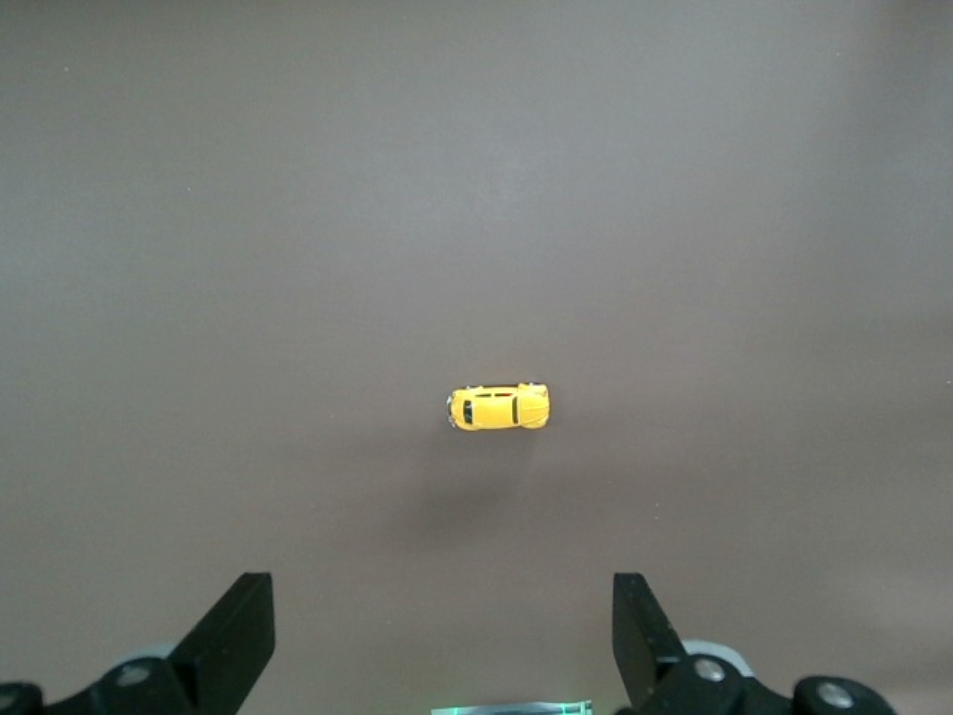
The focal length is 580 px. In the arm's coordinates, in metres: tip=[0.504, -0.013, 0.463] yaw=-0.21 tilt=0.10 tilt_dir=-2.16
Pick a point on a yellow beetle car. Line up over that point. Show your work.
Yellow beetle car: at (487, 405)
Going straight down, the gripper lands at: (487, 342)
Gap right in the picture ≈ 0.000 m
Gap up in the picture ≈ -0.062 m
Picture right, in the arm's axes = (cos(yaw), sin(yaw)) = (cos(-0.21), sin(-0.21)) = (0.978, -0.208)
Picture up, in the arm's axes = (-sin(yaw), cos(yaw)) = (0.208, 0.978)
Move = gap right · picture right + gap up · picture up = 0.000 · (0.978, -0.208) + (-0.062) · (0.208, 0.978) = (-0.013, -0.061) m
Goal = tip + move = (0.504, -0.013) + (-0.013, -0.061) = (0.491, -0.074) m
Distance to move = √((-0.013)² + (-0.061)²) = 0.062 m
Lined up already (within 0.02 m)? 0.062 ≥ 0.02, so no
